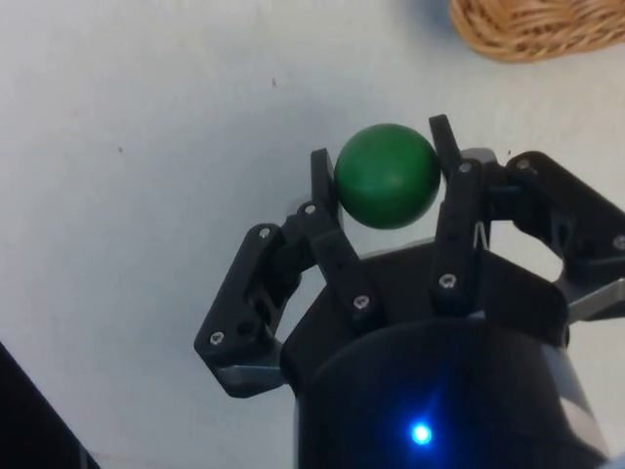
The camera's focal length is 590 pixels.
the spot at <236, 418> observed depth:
22.4 in
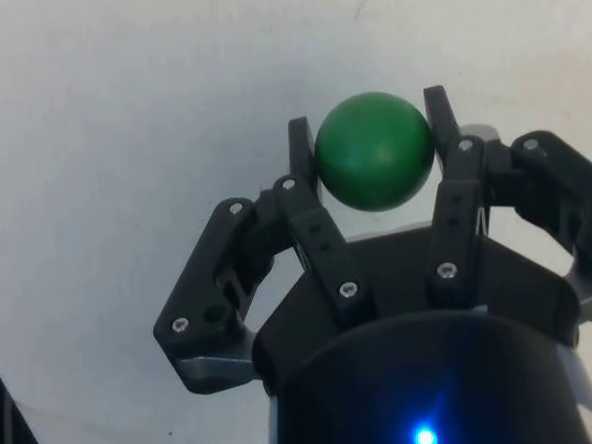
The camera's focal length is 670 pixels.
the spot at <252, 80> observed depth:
14.6 in
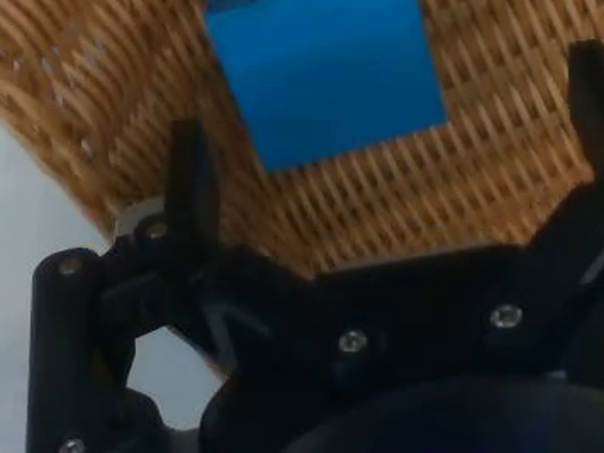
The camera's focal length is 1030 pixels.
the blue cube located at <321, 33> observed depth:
9.8 in
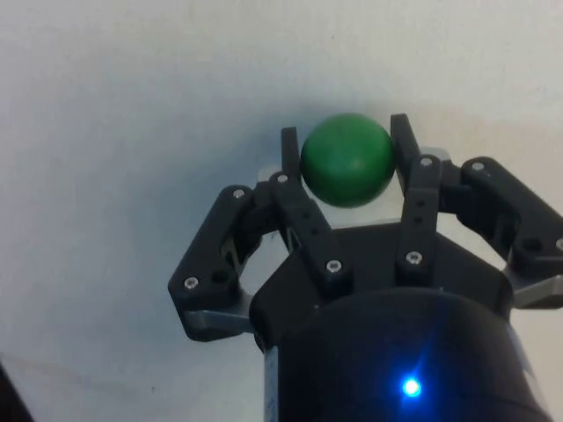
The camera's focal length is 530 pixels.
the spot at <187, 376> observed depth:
17.9 in
